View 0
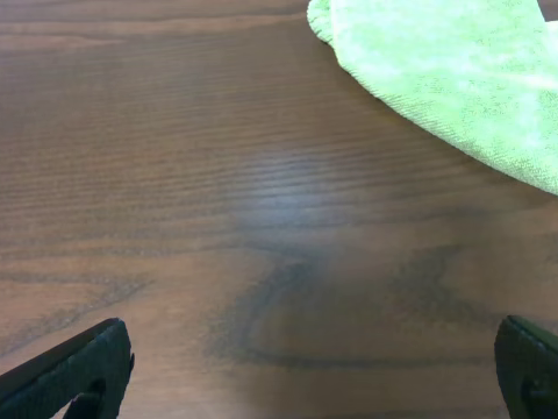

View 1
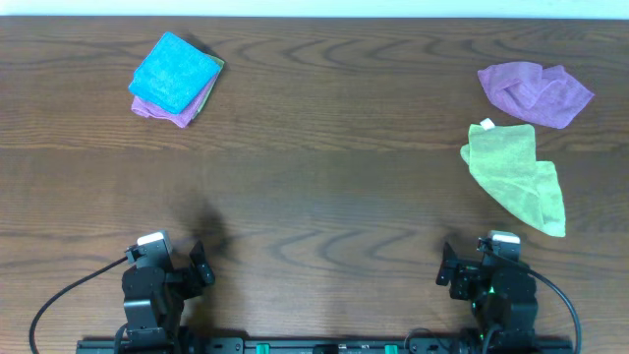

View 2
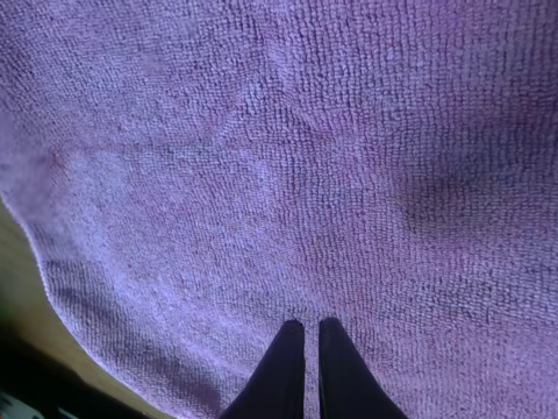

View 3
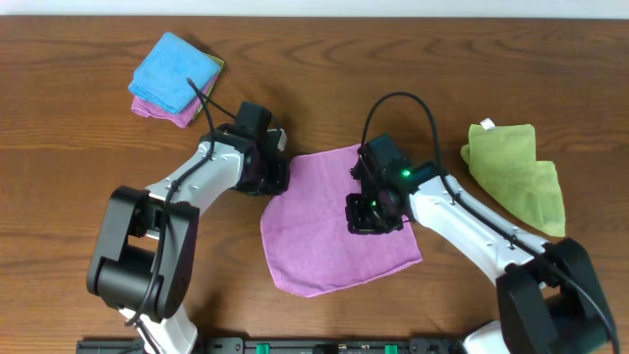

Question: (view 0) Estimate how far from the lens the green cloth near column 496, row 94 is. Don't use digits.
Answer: Twenty-one centimetres

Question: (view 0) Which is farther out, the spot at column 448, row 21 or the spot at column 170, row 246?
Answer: The spot at column 448, row 21

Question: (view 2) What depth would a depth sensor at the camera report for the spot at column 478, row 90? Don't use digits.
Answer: Ten centimetres

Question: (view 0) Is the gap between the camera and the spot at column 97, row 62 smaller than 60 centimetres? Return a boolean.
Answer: True

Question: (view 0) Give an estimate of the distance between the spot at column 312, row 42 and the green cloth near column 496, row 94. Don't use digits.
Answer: Thirteen centimetres

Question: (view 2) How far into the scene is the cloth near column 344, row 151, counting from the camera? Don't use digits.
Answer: Twelve centimetres

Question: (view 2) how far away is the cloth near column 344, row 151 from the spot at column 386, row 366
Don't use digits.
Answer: Nine centimetres

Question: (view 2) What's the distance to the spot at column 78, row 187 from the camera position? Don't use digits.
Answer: Nineteen centimetres

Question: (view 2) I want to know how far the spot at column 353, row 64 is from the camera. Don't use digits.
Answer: Ten centimetres

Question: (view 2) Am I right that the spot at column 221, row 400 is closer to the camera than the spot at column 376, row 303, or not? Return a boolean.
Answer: False

